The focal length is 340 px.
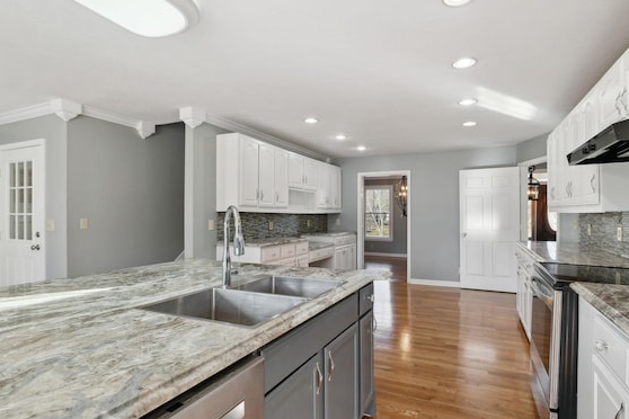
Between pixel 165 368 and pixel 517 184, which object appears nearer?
pixel 165 368

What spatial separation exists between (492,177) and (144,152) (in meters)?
4.99

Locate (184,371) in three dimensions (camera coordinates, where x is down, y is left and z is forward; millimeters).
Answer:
(370, 296, 784)

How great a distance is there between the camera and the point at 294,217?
19.4 ft

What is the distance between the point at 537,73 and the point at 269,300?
2.65 meters

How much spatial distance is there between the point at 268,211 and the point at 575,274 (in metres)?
3.35

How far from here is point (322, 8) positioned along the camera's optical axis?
1870mm

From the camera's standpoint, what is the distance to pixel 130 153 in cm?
427

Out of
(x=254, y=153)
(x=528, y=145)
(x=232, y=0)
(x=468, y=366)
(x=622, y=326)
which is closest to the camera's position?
(x=622, y=326)

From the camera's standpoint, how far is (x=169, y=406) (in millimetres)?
770

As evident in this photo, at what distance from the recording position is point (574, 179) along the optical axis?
8.73 ft

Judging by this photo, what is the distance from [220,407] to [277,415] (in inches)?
13.3

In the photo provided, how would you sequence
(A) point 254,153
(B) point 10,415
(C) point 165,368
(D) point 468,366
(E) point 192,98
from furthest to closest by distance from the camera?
(A) point 254,153 > (E) point 192,98 > (D) point 468,366 > (C) point 165,368 > (B) point 10,415

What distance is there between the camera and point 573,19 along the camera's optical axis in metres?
1.91

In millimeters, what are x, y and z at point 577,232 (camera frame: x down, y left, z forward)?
(262, -2978, 3770)

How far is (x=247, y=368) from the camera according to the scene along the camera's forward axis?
3.19 feet

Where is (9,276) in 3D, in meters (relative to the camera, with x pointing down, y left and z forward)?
(0.77, 3.46, 4.00)

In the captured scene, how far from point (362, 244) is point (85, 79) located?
494 centimetres

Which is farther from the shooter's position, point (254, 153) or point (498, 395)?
point (254, 153)

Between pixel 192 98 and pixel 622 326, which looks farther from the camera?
pixel 192 98

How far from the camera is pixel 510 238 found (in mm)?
5129

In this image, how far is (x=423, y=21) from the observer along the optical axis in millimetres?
1964

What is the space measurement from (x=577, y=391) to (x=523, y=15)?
1964 millimetres
